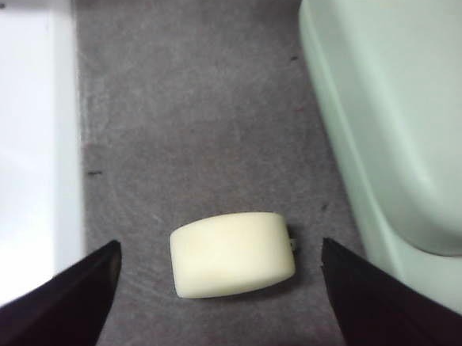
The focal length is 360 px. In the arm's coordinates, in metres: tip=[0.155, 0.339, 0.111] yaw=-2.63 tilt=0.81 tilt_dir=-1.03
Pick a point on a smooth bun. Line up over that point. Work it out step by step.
Smooth bun: at (232, 254)
Where the gripper would land: (225, 271)
Error right in the image ≈ 0.003 m
Error up in the image ≈ 0.007 m
Image right, in the arm's axes = (cos(yaw), sin(yaw)) = (cos(-2.63), sin(-2.63)) = (-0.872, -0.490)
Image up, in the arm's axes = (-sin(yaw), cos(yaw)) = (0.490, -0.872)
Move = error right · image right + error up · image up = 0.003 · (-0.872, -0.490) + 0.007 · (0.490, -0.872) = (0.001, -0.008) m
Goal = tip + move = (0.155, 0.339) + (0.001, -0.008) = (0.156, 0.331) m
Length of the move = √(0.001² + (-0.008)²) = 0.008 m
Lined up to begin with (within 0.02 m)? 0.008 < 0.02, so yes
